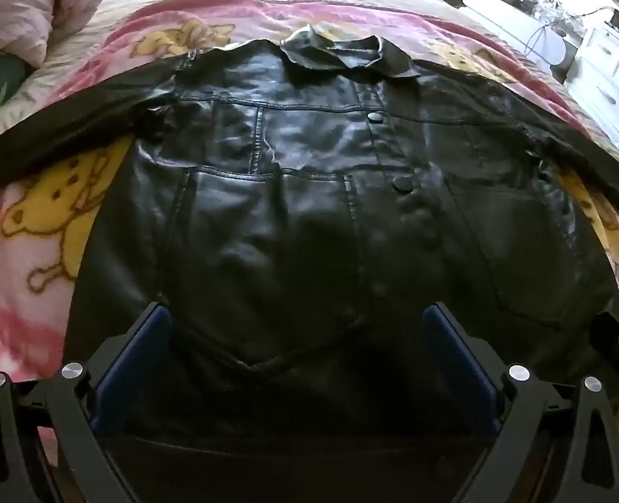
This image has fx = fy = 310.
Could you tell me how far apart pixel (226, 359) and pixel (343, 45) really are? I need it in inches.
Roughly 19.0 in

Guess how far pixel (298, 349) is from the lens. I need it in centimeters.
Roughly 16.3 cm

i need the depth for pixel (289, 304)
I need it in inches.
Roughly 6.9 in

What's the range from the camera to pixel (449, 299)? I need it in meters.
Roughly 0.187 m

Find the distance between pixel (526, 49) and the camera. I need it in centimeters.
Roughly 114.9 cm

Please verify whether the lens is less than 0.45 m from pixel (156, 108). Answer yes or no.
Yes

